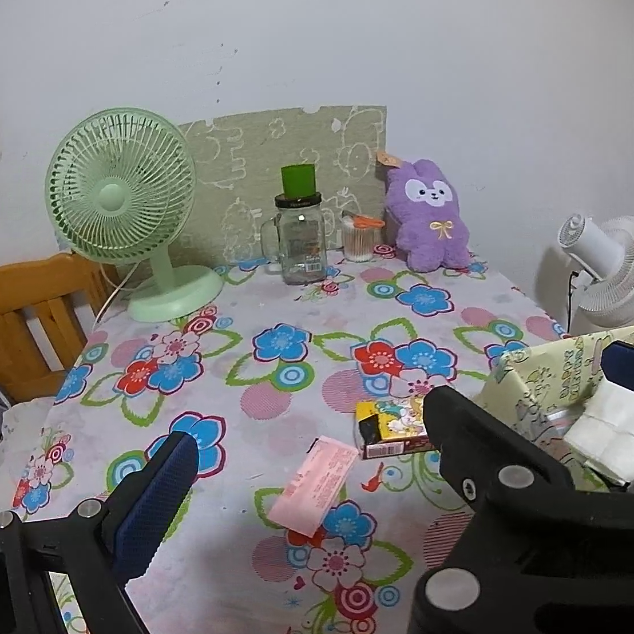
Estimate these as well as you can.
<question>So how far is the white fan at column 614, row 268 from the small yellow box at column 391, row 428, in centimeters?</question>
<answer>70.9</answer>
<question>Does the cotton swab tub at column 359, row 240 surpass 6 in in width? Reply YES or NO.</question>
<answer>NO</answer>
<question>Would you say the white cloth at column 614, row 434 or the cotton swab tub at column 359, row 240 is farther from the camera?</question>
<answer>cotton swab tub</answer>
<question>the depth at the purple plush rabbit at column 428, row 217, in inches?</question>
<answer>21.9</answer>
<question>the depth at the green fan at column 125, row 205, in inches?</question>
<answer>13.8</answer>
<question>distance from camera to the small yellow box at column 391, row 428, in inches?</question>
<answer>11.2</answer>
